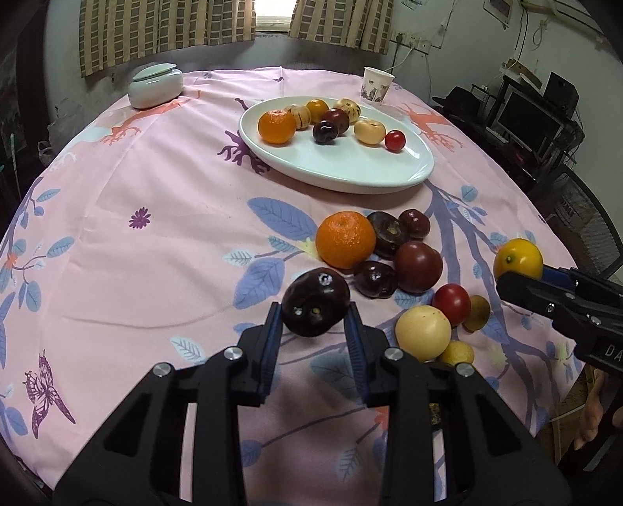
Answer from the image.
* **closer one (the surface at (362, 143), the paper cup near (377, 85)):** The surface at (362, 143)
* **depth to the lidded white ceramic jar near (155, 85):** 337mm
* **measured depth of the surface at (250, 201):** 218mm
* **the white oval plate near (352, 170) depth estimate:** 265mm
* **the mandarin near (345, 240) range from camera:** 170mm
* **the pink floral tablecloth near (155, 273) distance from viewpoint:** 159mm
